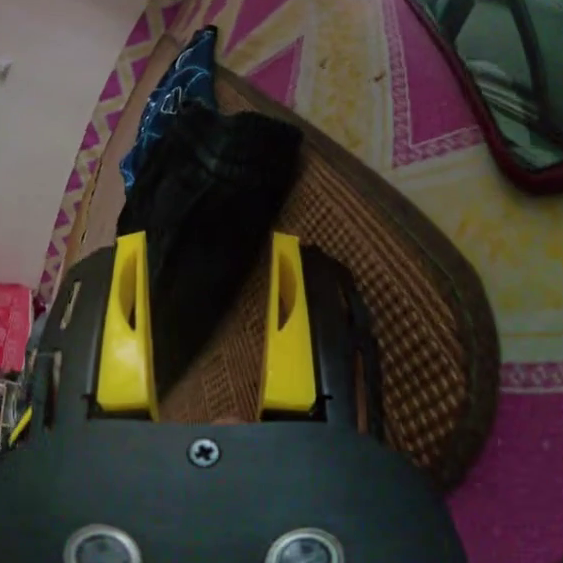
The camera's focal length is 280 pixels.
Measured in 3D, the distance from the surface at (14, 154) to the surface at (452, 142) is 3.07 m.
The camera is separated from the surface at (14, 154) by 1.61 m.
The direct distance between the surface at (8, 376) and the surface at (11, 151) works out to 2.82 m.
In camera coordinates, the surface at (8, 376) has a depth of 2.40 m.
